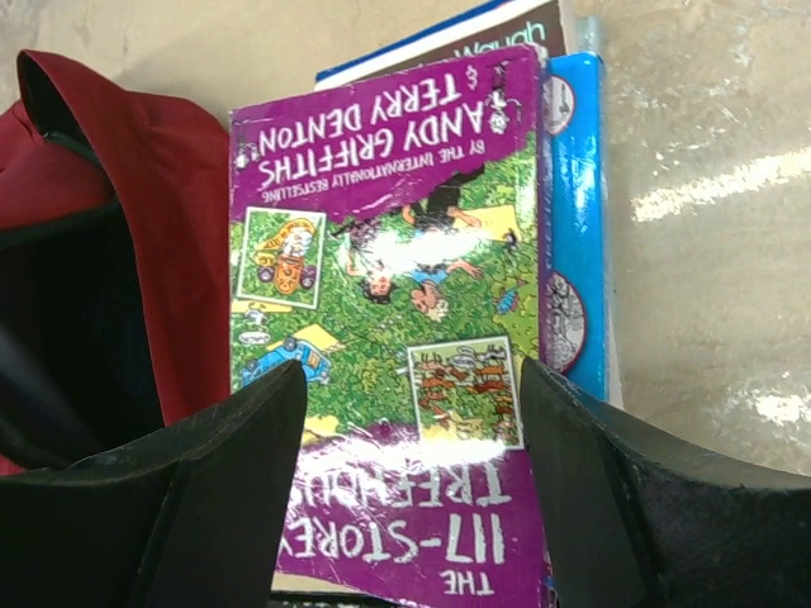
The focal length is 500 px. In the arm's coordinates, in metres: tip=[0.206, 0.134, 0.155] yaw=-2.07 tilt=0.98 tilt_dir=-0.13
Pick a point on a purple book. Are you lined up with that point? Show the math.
Purple book: at (380, 252)
Going straight down, the gripper lands at: (453, 363)
Error right in the picture ≈ -0.026 m
Error up in the picture ≈ 0.040 m
Picture right, in the arm's axes = (cos(yaw), sin(yaw)) = (cos(-2.07), sin(-2.07)) = (-0.479, -0.878)
Picture up, in the arm's axes = (-sin(yaw), cos(yaw)) = (0.878, -0.479)
Move = error right · picture right + error up · picture up = -0.026 · (-0.479, -0.878) + 0.040 · (0.878, -0.479) = (0.048, 0.004) m
Target = tip + move = (0.206, 0.134) + (0.048, 0.004) = (0.254, 0.138) m
Distance to move = √(0.048² + 0.004²) = 0.048 m
Lined up (within 0.02 m)? 0.048 ≥ 0.02, so no
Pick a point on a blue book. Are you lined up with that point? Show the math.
Blue book: at (577, 215)
Going straight down, the gripper lands at: (453, 363)
Error right in the picture ≈ 0.039 m
Error up in the picture ≈ 0.052 m
Picture right, in the arm's axes = (cos(yaw), sin(yaw)) = (cos(-2.07), sin(-2.07)) = (-0.479, -0.878)
Picture up, in the arm's axes = (-sin(yaw), cos(yaw)) = (0.878, -0.479)
Move = error right · picture right + error up · picture up = 0.039 · (-0.479, -0.878) + 0.052 · (0.878, -0.479) = (0.027, -0.059) m
Target = tip + move = (0.206, 0.134) + (0.027, -0.059) = (0.233, 0.075) m
Distance to move = √(0.027² + (-0.059)²) = 0.065 m
Lined up (within 0.02 m)? 0.065 ≥ 0.02, so no
